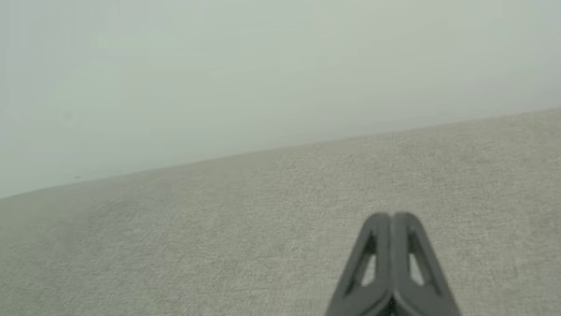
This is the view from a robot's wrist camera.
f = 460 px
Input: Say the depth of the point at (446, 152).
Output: The camera is 40.0 cm from the point at (446, 152).
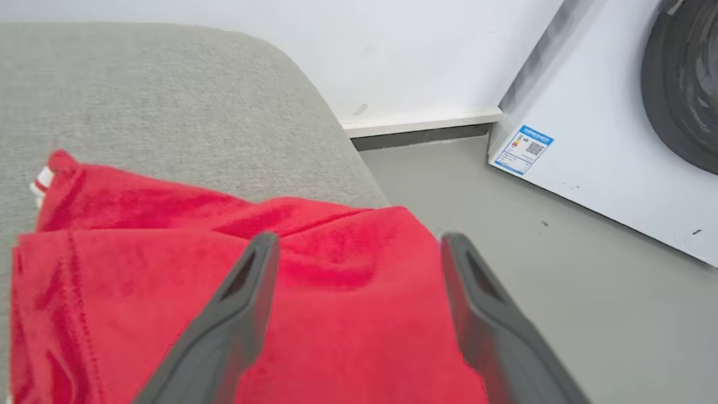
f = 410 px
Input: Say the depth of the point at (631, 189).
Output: The camera is 81.8 cm from the point at (631, 189).
